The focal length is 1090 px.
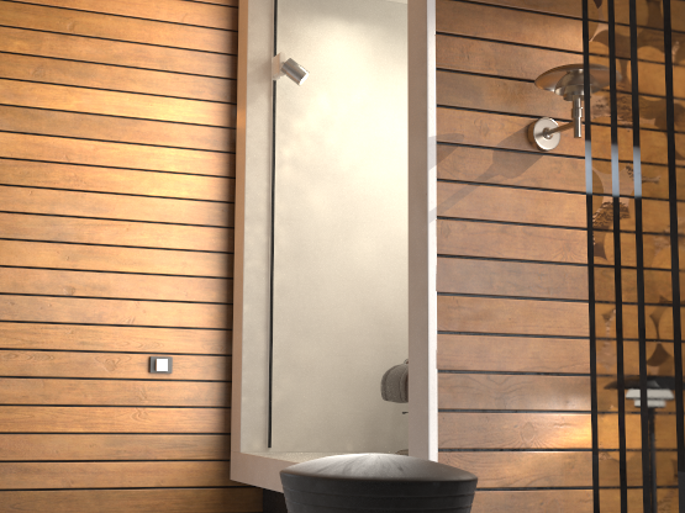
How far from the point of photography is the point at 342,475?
4.63ft

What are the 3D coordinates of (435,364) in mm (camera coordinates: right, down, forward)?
(315, 371, 3807)

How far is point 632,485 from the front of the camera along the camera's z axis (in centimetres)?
131

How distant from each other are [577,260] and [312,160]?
201 centimetres

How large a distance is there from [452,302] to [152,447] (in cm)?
219

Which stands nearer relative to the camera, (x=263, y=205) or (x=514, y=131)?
(x=514, y=131)

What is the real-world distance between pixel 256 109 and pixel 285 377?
140 centimetres

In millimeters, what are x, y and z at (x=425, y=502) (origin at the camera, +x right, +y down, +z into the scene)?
(104, 312, 1403)

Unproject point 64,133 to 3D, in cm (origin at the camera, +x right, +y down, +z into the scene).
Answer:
(-139, -62, 539)

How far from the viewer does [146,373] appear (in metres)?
5.44

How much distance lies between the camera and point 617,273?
134 cm

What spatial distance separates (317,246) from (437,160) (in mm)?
1905

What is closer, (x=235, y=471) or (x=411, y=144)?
(x=411, y=144)

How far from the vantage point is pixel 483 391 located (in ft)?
12.7

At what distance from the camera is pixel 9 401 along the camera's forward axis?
16.9 ft

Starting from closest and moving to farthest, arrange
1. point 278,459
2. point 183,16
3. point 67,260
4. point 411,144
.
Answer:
point 411,144 < point 278,459 < point 67,260 < point 183,16

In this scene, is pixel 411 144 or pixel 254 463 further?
pixel 254 463

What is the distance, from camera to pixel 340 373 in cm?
570

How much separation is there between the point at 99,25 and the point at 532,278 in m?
2.76

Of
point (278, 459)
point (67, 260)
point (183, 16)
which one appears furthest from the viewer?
point (183, 16)

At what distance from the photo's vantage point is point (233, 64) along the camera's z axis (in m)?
5.83

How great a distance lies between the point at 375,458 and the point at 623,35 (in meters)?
0.63

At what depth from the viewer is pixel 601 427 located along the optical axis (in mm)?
1359
